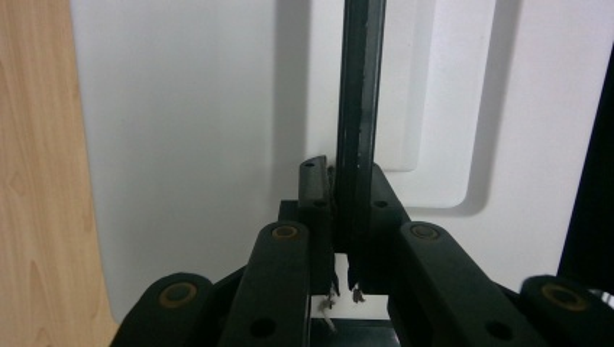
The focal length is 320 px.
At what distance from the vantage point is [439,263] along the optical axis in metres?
0.063

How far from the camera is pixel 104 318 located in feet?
1.008

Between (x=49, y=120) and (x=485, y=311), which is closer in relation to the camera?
(x=485, y=311)

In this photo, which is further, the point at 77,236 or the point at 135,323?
the point at 77,236

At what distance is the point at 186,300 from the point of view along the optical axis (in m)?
0.056

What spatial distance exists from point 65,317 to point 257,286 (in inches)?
14.11

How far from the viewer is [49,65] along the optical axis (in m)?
0.249

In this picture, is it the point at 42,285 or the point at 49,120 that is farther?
the point at 42,285

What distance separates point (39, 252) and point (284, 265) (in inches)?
13.20

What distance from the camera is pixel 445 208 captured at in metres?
0.172

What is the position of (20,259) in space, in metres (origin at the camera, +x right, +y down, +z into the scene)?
(-0.265, 0.079, 0.289)

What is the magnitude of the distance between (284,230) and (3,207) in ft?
1.086

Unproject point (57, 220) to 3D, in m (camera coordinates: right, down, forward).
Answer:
(-0.225, 0.042, 0.280)

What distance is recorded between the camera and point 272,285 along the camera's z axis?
58 mm

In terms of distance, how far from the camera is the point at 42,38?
24.4 cm

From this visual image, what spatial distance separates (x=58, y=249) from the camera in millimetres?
288

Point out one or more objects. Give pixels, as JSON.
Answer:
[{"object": "white lid", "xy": [188, 145]}, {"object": "handle", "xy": [359, 109]}]

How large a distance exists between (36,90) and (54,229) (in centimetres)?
12.2
